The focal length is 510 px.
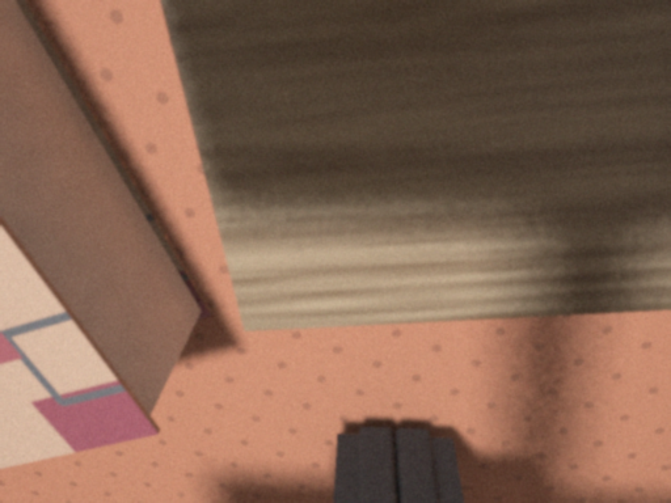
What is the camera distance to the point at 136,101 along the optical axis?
0.09m

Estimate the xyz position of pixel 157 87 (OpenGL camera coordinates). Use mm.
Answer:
(-31, 28, -88)

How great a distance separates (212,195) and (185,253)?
0.167ft

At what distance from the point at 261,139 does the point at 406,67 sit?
1.7 centimetres

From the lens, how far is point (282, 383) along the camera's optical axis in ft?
0.40

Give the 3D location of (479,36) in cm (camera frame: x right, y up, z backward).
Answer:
(1.3, 2.0, -4.7)

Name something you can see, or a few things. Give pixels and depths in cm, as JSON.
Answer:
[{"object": "block", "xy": [433, 156], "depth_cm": 5.3}]

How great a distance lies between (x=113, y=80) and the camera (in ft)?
0.29

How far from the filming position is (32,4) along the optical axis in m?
0.08

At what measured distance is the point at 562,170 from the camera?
0.175 ft

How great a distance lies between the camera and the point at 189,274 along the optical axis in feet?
0.35

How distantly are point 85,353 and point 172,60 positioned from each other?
49mm

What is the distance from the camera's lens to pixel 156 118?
0.298 feet

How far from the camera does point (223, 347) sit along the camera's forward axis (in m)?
0.12
